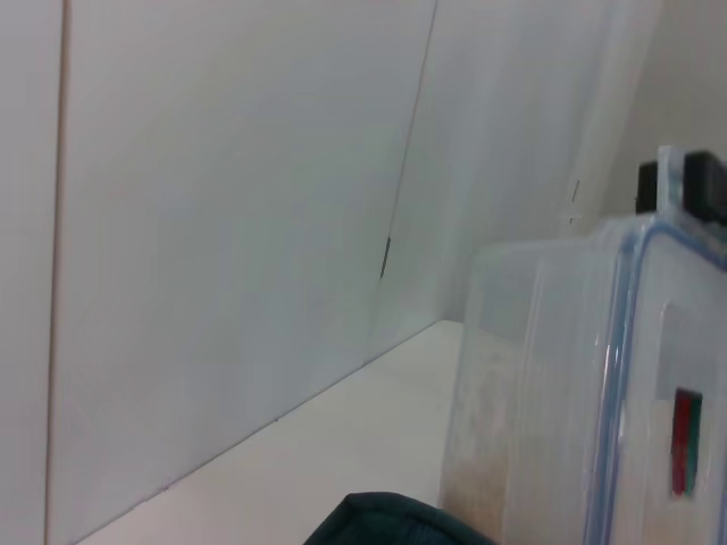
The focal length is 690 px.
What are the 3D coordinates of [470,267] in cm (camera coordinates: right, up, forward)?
(15.5, 1.2, 93.4)

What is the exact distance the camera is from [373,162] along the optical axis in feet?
1.96

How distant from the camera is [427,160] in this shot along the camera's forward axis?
0.69m

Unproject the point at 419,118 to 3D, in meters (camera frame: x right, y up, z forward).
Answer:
(0.059, 0.147, 0.645)

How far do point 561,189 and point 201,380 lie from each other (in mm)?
883

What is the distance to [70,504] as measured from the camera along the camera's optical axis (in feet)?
1.40

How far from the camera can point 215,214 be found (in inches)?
17.33

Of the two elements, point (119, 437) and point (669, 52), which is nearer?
point (119, 437)

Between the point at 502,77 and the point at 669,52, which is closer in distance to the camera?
the point at 502,77

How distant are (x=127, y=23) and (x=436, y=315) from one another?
2.025 feet

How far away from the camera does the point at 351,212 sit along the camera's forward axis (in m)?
0.59

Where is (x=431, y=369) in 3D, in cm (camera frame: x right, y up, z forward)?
(8.5, -10.7, 78.7)

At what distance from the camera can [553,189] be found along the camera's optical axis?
1.16 meters

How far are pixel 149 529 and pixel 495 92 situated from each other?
57.8 centimetres

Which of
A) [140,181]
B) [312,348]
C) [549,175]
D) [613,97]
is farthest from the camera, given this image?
[613,97]

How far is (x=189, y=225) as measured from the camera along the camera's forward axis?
0.42 m

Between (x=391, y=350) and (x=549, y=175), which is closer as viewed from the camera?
(x=391, y=350)

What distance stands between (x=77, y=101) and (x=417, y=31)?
0.34 meters

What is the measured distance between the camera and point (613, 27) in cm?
114.2

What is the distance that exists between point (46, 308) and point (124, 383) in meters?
0.09

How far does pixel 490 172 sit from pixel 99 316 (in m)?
0.59

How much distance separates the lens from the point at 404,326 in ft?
2.65

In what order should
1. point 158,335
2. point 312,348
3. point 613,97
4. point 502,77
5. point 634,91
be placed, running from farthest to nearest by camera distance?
point 634,91
point 613,97
point 502,77
point 312,348
point 158,335
